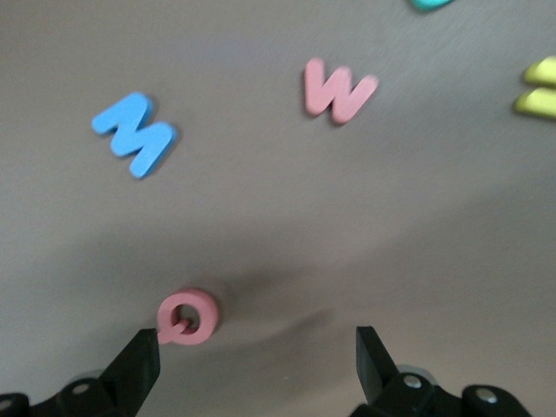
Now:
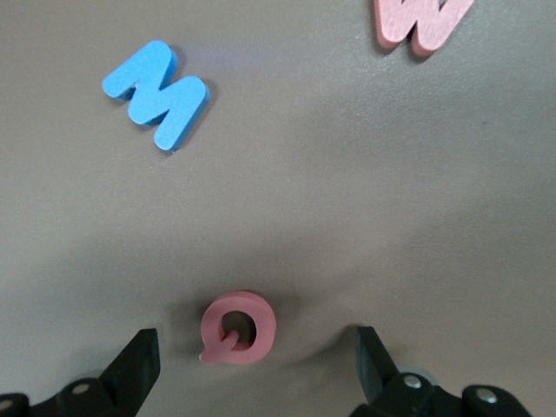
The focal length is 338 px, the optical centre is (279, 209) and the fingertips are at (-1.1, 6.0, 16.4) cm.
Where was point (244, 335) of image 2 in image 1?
[192, 323]
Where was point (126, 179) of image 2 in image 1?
[107, 195]
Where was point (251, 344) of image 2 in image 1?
[197, 329]
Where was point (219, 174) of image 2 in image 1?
[181, 196]
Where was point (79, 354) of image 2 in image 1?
[77, 338]
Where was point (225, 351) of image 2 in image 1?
[176, 334]
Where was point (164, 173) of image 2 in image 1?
[138, 192]
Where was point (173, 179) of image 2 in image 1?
[144, 197]
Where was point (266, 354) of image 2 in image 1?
[207, 337]
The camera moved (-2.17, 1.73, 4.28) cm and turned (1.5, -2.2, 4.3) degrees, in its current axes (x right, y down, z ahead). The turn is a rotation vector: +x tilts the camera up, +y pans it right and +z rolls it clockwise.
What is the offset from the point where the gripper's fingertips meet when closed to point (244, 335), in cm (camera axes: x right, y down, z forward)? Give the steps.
Same point in image 1: (192, 323)
Lens distortion: small
Without the rotation = (192, 323) rotated by (-1.5, 2.2, -4.3) degrees = (214, 338)
Disparity in x = 214 - 244 = -30 px
Pixels from centre = 214 - 279 = -65 px
Depth = (focal length * move right - pixels from centre * move ahead) / disparity = (338 * (-2.17) - (-65) * 4.28) / (-30) = (-733.46 - (-278.2)) / (-30) = -455.26 / (-30) = 15.2 cm
Right of the camera = (x - centre x) * depth / focal length = (244 - 279) * 15.2 / 338 = -1.6 cm
Down from the camera = (y - centre y) * depth / focal length = (335 - 209) * 15.2 / 338 = 5.7 cm
From the fingertips = (right, down, depth) - fingertips = (-1.6, 5.7, 15.2) - (-1.1, 6.0, 16.4) = (-0.5, -0.3, -1.2) cm
Would closing now pinch that exact spot? yes
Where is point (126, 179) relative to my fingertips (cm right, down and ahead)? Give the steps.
Same point in image 1: (107, 195)
Lens distortion: small
Without the rotation = (107, 195) rotated by (-1.5, 2.2, -4.3) degrees = (123, 216)
Disparity in y = 216 - 179 = 37 px
Pixels from centre = 216 - 209 = 7 px
Depth = (focal length * move down - pixels from centre * move ahead) / disparity = (338 * 1.73 - 7 * 4.28) / 37 = (584.74 - 29.96) / 37 = 554.78 / 37 = 15.0 cm
Right of the camera = (x - centre x) * depth / focal length = (126 - 279) * 15.0 / 338 = -6.8 cm
Down from the camera = (y - centre y) * depth / focal length = (179 - 209) * 15.0 / 338 = -1.3 cm
From the fingertips = (right, down, depth) - fingertips = (-6.8, -1.3, 15.0) - (-1.1, 6.0, 16.4) = (-5.7, -7.3, -1.4) cm
Would closing now pinch that exact spot? no
